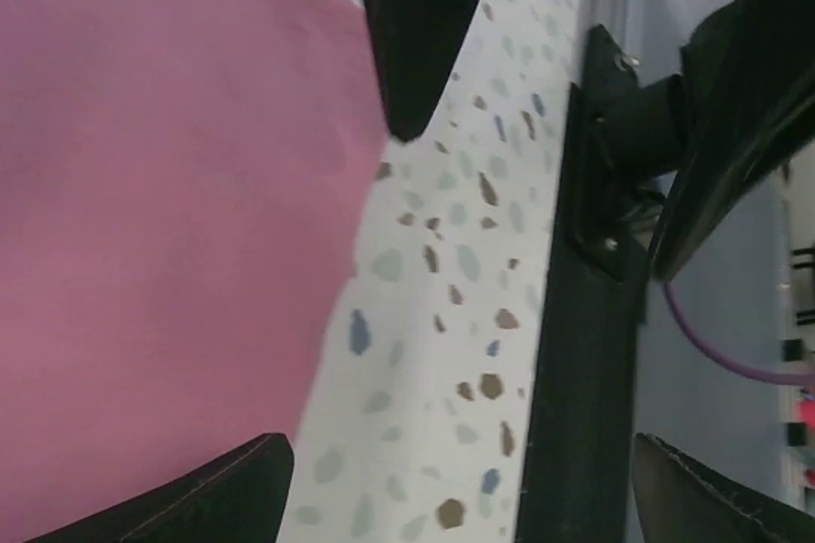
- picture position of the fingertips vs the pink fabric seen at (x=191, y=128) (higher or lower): lower
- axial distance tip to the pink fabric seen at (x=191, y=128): 11.3 centimetres
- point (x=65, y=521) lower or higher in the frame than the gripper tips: lower
